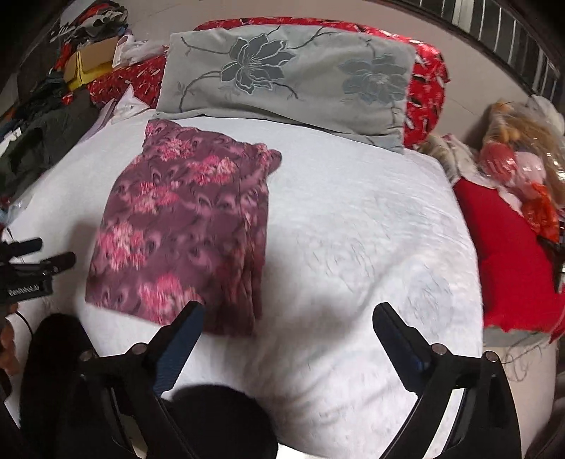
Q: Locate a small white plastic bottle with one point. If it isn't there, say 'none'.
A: none
Q: Please report the distance between the lens and point (169, 358). Report lengths in mm. Answer in a sentence.
A: The depth is 68 mm.
Q: Locate a white cover and estimate the distance from the camera (mm). If it isn't there, say 'none'.
A: (353, 230), 271 mm
